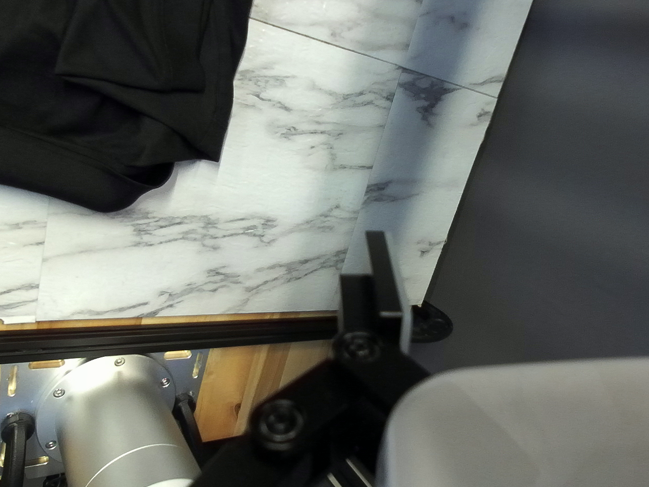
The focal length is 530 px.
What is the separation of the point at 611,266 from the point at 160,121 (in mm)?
456

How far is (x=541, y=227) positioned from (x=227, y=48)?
399 mm

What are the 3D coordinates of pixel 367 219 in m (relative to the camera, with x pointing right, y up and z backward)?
(0.048, 0.027, -0.596)

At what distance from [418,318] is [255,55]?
40.7 cm

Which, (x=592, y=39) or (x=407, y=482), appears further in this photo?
(x=592, y=39)

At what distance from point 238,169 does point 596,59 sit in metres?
0.394

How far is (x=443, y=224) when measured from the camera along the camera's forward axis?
2.204 feet

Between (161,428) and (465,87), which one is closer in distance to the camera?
(161,428)

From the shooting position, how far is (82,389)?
0.456 m

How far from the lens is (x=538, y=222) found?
24.13 inches

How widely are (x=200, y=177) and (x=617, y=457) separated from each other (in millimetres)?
435

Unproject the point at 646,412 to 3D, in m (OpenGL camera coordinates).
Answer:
(0.042, -0.022, -0.070)

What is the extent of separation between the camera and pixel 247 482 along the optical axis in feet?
0.281

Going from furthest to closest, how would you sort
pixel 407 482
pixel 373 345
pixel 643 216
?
pixel 643 216
pixel 373 345
pixel 407 482

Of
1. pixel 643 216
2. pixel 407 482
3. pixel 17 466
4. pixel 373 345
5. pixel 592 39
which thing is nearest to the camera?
pixel 407 482

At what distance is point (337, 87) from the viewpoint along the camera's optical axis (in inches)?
19.90

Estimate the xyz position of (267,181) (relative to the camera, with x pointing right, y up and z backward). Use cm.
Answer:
(-5.5, 5.9, -50.5)

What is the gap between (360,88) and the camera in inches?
20.48

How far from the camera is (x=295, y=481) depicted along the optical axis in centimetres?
9.3

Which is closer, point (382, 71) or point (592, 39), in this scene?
point (382, 71)

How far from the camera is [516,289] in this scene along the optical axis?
0.635 m

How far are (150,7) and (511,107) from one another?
437 millimetres

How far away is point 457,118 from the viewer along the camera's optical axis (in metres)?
0.610
